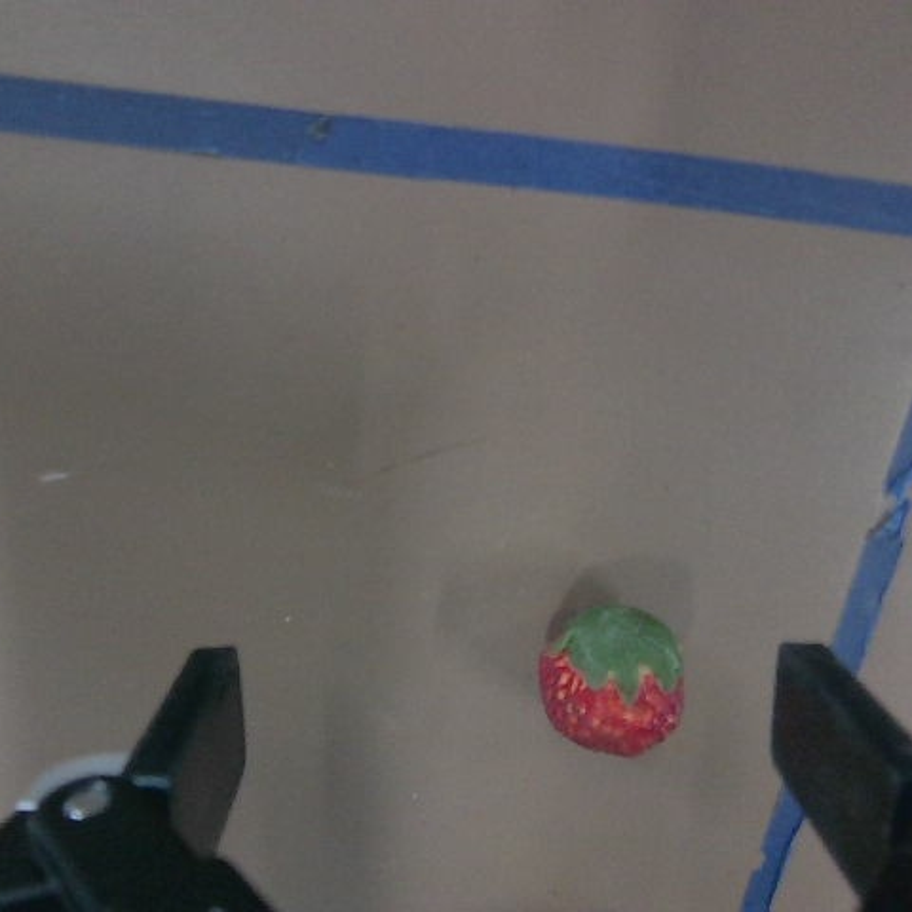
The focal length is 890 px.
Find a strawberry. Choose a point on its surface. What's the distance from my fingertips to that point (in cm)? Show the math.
Where the fingertips would meet: pixel (505, 669), depth ≈ 15.9 cm
Strawberry: pixel (612, 665), depth ≈ 18.7 cm
Ahead = object depth − fingertip depth = 18.7 − 15.9 = 2.8 cm
Right of the fingertips ≈ 2.5 cm
Down from the fingertips ≈ 0.6 cm
Distance = √(ahead² + right² + down²) = √(2.8² + 2.5² + 0.6²) = 3.8 cm
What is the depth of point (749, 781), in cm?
23.3
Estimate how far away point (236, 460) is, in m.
0.189
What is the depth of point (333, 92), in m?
0.164
